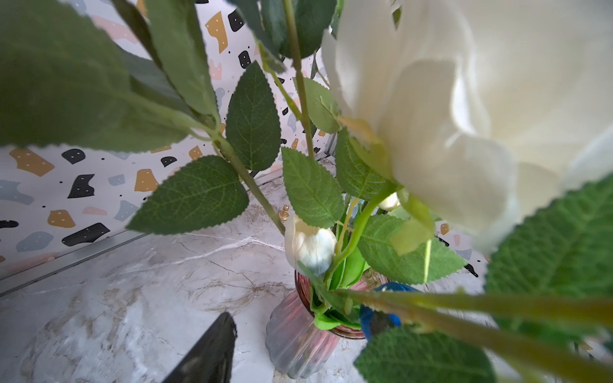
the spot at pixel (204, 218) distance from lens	10 cm
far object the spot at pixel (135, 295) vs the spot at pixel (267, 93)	the spot at pixel (135, 295)
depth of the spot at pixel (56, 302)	30 cm
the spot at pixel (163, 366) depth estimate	29 cm
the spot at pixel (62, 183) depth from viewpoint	29 cm
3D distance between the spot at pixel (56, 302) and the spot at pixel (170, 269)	14 cm
